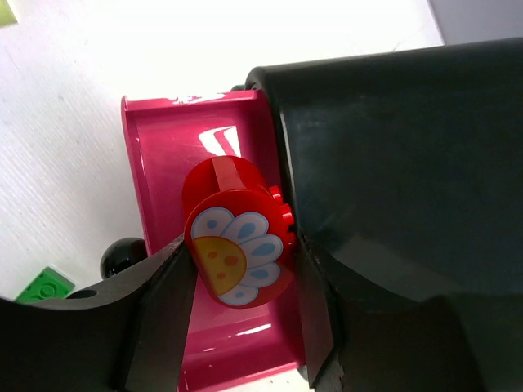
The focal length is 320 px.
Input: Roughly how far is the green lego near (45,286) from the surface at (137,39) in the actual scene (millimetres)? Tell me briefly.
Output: 246 mm or so.
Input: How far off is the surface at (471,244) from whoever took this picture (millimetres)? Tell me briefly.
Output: It's about 200 mm away.
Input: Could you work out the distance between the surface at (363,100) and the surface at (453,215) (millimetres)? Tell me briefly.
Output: About 92 mm, straight-line.
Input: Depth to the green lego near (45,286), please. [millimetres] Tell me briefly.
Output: 298 mm from the camera.
